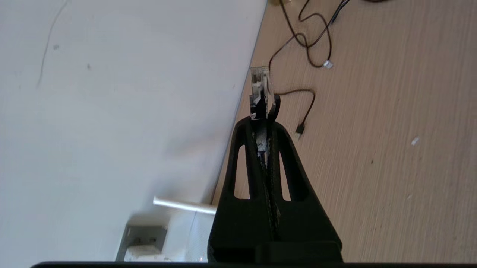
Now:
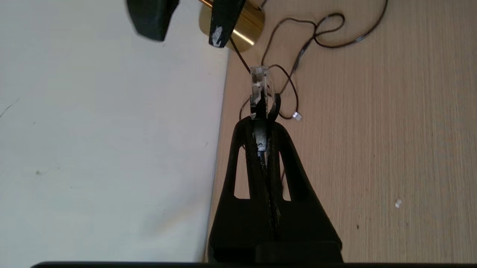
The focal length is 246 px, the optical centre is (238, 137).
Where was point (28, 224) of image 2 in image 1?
[74, 112]
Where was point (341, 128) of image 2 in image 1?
[370, 75]
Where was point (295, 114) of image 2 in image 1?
[326, 62]
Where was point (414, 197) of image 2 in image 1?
[430, 134]
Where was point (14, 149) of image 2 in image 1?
[71, 41]
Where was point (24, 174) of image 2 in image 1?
[76, 66]
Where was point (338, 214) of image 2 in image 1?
[354, 151]
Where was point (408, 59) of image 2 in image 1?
[450, 12]
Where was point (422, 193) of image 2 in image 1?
[439, 131]
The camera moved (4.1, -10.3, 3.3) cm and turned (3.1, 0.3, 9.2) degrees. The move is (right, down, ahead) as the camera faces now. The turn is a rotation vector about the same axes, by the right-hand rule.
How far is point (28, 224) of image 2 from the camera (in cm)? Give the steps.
Match in image 1: (74, 112)
Lens distortion: small
Corrected for the turn = (74, 112) rotated by (-3.1, -0.3, -9.2) degrees = (71, 152)
Parallax in y = 152 - 224 = -72 px
Pixels from centre = 152 - 137 = 15 px
Depth = (focal length · move down - pixels from centre · move ahead) / parallax = (246 · (-10.3) - 15 · 3.3) / (-72) = (-2533.8 - 49.5) / (-72) = -2583.3 / (-72) = 35.9 cm
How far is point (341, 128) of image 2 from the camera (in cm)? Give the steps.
Match in image 1: (370, 75)
Lens distortion: small
Corrected for the turn = (370, 75) rotated by (-3.1, -0.3, -9.2) degrees = (356, 69)
Parallax in y = 69 - 128 = -59 px
Pixels from centre = 69 - 137 = -68 px
Depth = (focal length · move down - pixels from centre · move ahead) / parallax = (246 · (-10.3) - (-68) · 3.3) / (-59) = (-2533.8 - (-224.4)) / (-59) = -2309.4 / (-59) = 39.1 cm
